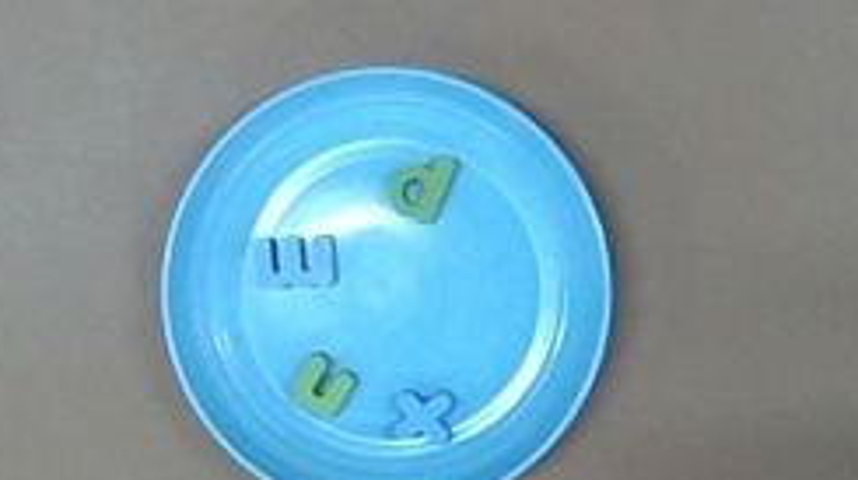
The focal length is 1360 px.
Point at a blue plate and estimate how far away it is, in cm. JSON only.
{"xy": [390, 257], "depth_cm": 62.2}
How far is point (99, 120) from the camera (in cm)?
63.3
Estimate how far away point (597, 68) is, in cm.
62.1
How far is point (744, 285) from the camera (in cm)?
62.0
